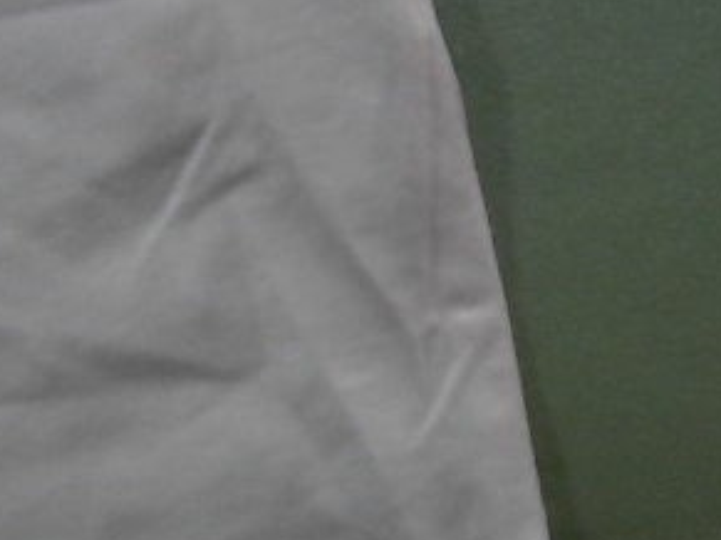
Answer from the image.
- Estimate how far the point at (226, 144) lies from the point at (590, 117) in the physical scene.
- 4.9 centimeters.
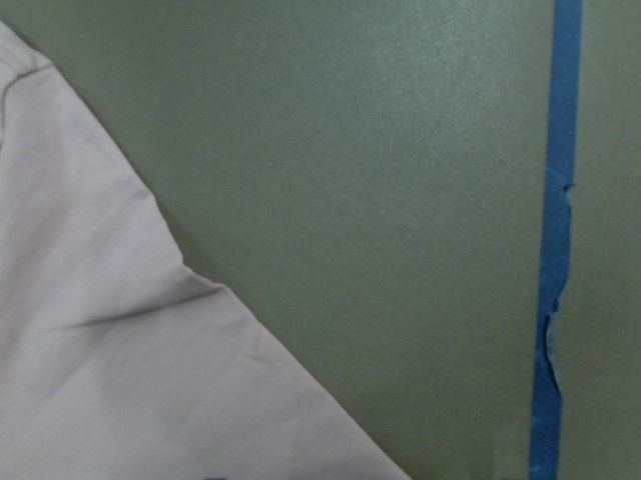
- Estimate how far the point at (383, 323) lies from the point at (105, 195) in the physical scene.
- 10.9 centimeters.
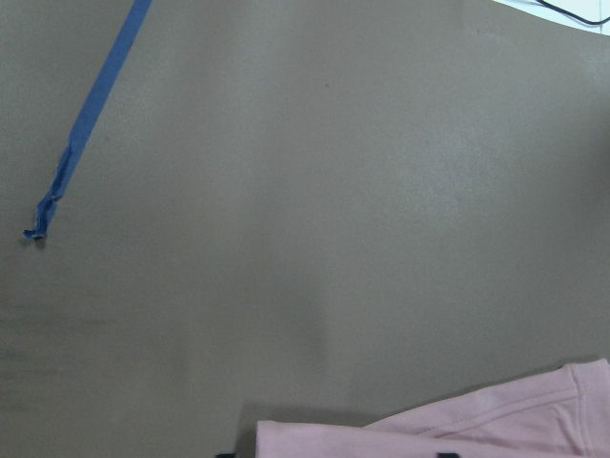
- Estimate how far the point at (71, 167) lies from the point at (541, 170) in the physical scene.
- 28.2 centimeters.
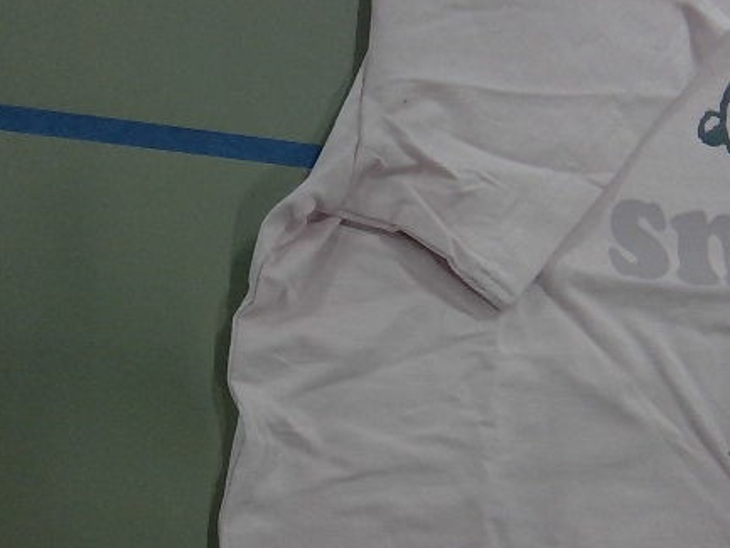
- Estimate how far the point at (95, 476) lies from the point at (336, 71) in the physical scene.
- 18.2 centimeters.
